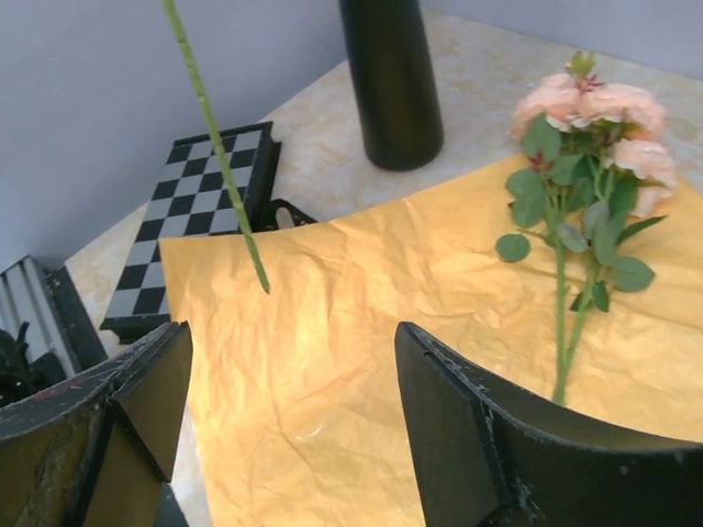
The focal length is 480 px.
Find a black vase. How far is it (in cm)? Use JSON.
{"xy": [385, 26], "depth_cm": 44.5}
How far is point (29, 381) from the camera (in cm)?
43.8
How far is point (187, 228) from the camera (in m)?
0.573
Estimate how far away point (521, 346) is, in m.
0.402
